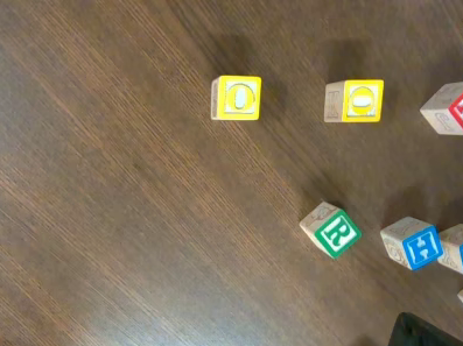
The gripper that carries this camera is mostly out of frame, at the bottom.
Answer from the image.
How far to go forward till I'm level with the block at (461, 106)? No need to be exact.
0.22 m
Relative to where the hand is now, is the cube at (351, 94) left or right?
right
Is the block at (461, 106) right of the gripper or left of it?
right
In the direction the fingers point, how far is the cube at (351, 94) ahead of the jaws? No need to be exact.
0.22 m
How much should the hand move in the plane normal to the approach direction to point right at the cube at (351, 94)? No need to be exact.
0.13 m right, then 0.03 m up
